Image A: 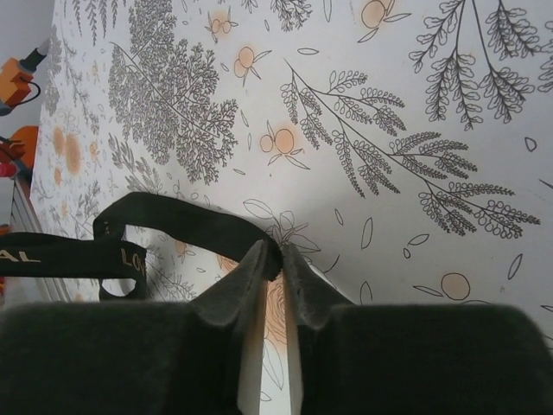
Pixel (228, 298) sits three inches from the camera.
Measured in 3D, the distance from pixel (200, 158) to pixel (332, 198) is four inches.
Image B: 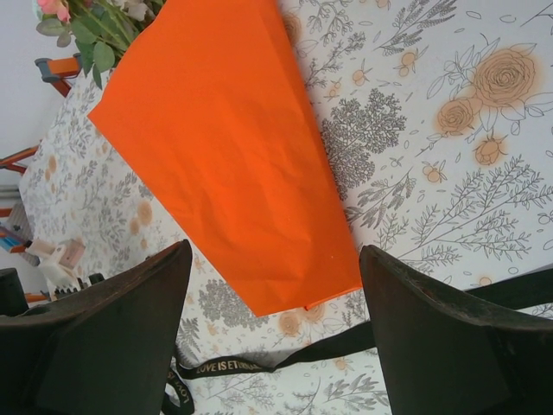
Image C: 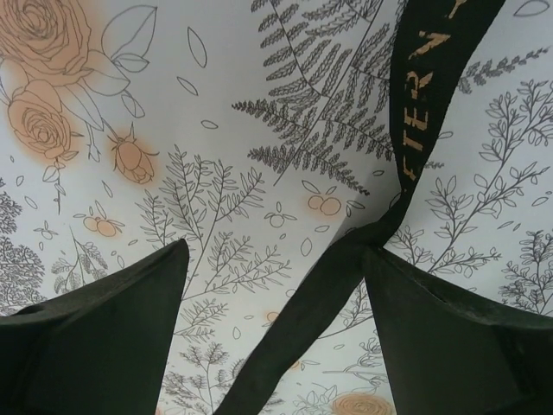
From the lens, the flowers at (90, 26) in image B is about eighteen inches away.
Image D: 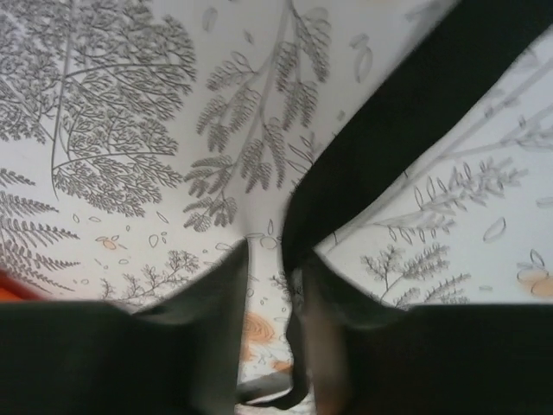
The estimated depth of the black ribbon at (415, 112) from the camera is four inches.
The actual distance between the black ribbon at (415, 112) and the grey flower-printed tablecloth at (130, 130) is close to four inches.
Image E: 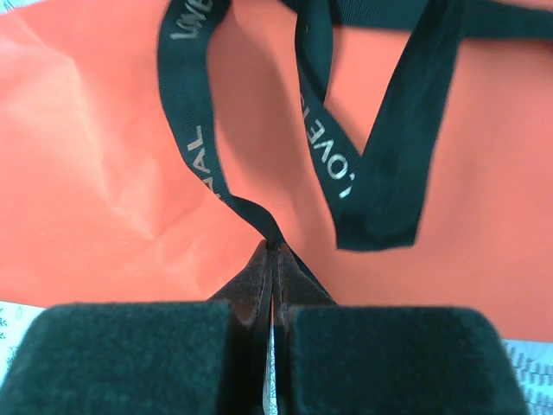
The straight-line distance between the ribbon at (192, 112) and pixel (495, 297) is seven inches.
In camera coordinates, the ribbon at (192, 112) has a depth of six inches.
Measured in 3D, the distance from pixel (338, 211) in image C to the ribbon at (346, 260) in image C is one inch.
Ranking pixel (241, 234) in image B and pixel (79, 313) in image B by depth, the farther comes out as pixel (241, 234) in image B.
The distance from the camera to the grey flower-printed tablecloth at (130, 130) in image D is five inches.
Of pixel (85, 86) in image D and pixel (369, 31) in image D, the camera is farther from pixel (85, 86) in image D.
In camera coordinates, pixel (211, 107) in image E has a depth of six inches.
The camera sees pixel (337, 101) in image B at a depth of fourteen inches.
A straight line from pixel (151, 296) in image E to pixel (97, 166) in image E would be three inches long.
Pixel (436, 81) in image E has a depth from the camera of six inches.
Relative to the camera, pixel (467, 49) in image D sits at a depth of three inches.
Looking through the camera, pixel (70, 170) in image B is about twenty-eight inches away.
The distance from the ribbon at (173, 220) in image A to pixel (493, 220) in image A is seven inches.
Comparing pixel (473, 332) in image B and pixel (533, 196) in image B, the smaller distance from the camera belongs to pixel (473, 332) in image B.
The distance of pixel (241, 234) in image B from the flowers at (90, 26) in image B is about fourteen inches.
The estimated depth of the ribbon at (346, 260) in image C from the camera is six inches.
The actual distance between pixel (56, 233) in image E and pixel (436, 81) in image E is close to eight inches.
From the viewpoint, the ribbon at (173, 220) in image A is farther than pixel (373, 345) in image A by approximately seven inches.
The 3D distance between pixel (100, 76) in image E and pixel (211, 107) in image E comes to two inches.
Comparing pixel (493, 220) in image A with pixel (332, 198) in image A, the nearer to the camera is pixel (493, 220) in image A.
